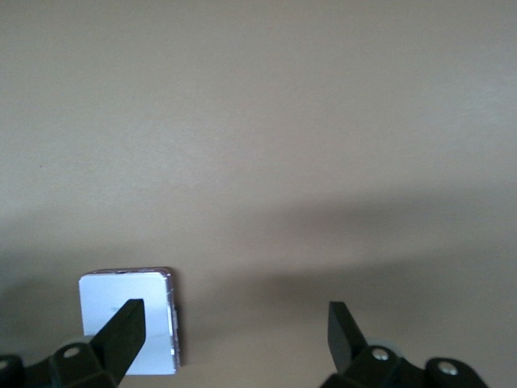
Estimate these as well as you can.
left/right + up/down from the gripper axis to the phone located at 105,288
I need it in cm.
left: 11.2 cm, then down: 2.5 cm
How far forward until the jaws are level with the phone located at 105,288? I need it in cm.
8.3 cm
